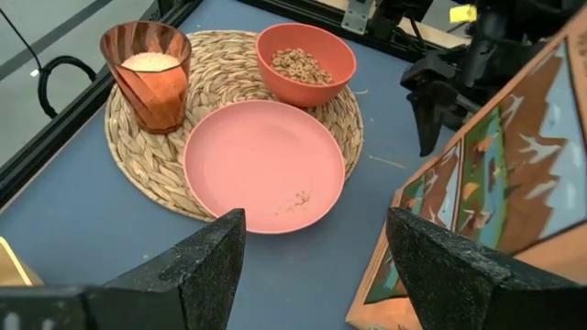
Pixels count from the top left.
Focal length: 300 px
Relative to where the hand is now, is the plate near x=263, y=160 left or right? left
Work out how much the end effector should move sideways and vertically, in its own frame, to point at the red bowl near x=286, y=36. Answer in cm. left: 2.7 cm, then up: 9.2 cm
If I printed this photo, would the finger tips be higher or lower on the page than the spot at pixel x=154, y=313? higher
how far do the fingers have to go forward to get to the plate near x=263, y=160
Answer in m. roughly 0.284 m
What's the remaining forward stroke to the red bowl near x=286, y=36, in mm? roughly 417 mm
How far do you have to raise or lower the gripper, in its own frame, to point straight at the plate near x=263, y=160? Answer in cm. down: 7.3 cm
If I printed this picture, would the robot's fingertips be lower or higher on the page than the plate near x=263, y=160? lower
